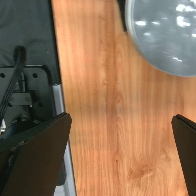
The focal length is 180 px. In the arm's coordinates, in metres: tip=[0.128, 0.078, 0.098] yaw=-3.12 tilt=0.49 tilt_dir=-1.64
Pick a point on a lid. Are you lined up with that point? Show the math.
Lid: at (195, 32)
Going straight down, the gripper lands at: (118, 84)
Offset right in the image ≈ 0.049 m
Offset up in the image ≈ 0.068 m
Image right, in the arm's axes = (cos(yaw), sin(yaw)) = (cos(-3.12), sin(-3.12)) = (-1.000, -0.022)
Image up, in the arm's axes = (-sin(yaw), cos(yaw)) = (0.022, -1.000)
Move = offset right * image right + offset up * image up = 0.049 * (-1.000, -0.022) + 0.068 * (0.022, -1.000) = (-0.048, -0.069) m
Goal = tip + move = (0.128, 0.078) + (-0.048, -0.069) = (0.080, 0.009) m
Distance to move = sqrt((-0.048)^2 + (-0.069)^2) = 0.084 m
Lined up (within 0.02 m)? 0.084 >= 0.02, so no
